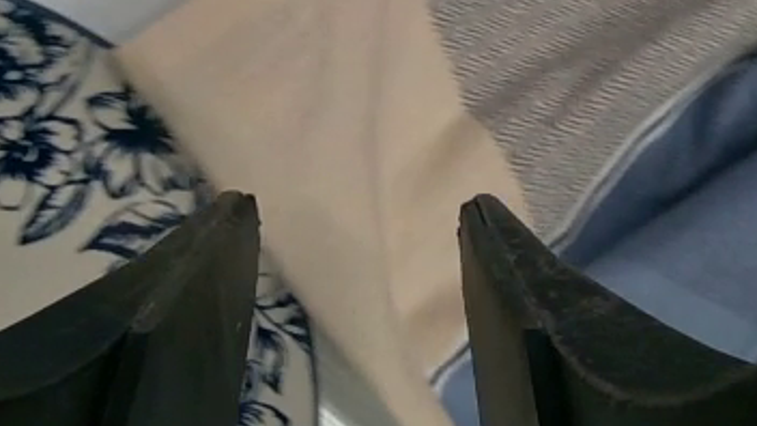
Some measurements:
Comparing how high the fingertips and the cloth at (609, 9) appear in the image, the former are lower.
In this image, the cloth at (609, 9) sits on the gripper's right.
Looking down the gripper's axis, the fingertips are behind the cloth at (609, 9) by 13 cm.
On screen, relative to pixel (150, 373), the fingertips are higher.
